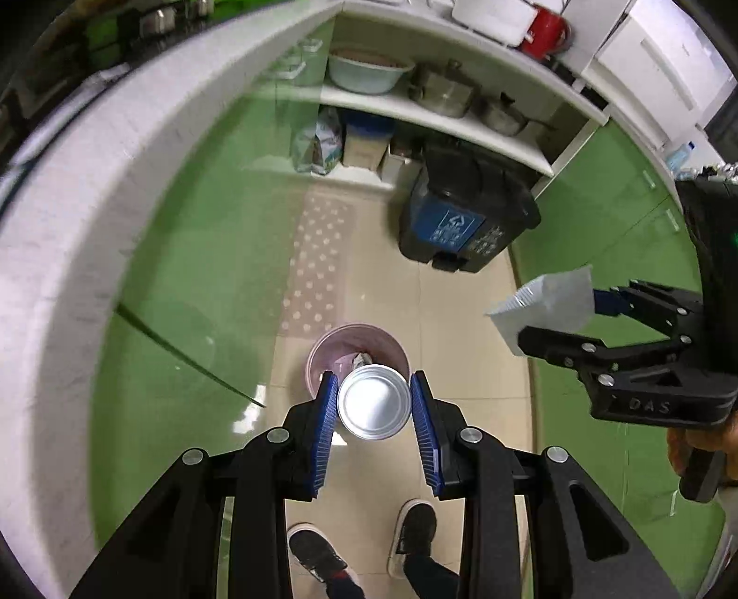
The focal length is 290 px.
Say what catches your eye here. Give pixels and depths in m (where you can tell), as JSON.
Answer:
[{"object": "can", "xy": [374, 402], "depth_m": 0.116}, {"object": "tabletop", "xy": [90, 191]}, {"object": "glossy floor", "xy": [380, 292], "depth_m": 0.983}]

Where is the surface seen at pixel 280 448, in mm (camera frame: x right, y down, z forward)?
(-25, 42, 70)

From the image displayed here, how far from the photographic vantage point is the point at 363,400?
4.60 inches

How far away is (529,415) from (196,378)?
1.099 metres

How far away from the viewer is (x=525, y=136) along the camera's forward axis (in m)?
0.969

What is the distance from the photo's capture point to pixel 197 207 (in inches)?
6.45

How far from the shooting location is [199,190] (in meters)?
0.161

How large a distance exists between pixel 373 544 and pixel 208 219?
909mm

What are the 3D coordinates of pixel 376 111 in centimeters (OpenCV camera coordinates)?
(2.2, -60.9, 78.7)

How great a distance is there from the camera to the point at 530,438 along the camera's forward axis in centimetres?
86.7

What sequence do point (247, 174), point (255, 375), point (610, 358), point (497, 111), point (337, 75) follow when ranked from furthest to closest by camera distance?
point (497, 111) → point (337, 75) → point (255, 375) → point (247, 174) → point (610, 358)

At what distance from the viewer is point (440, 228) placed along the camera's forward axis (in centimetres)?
88.3

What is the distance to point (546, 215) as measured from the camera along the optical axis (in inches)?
38.00

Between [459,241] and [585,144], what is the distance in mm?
646

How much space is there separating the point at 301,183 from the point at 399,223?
0.453 meters

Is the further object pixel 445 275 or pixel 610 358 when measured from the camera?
pixel 445 275

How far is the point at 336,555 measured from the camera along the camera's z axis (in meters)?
0.563

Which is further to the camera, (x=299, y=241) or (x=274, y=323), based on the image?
(x=299, y=241)
